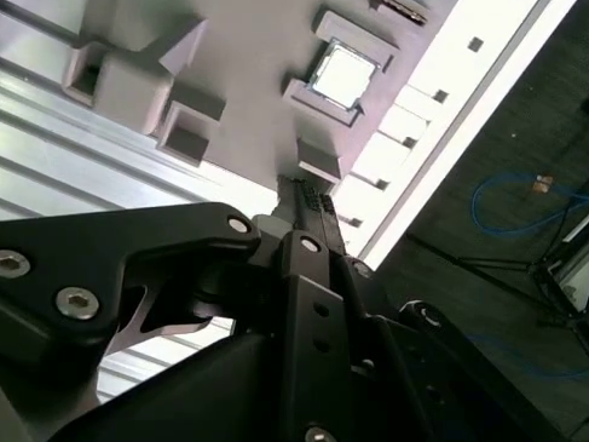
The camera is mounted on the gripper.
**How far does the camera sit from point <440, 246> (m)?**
1.446

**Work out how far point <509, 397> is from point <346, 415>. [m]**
0.050

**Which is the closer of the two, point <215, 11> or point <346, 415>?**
point <346, 415>

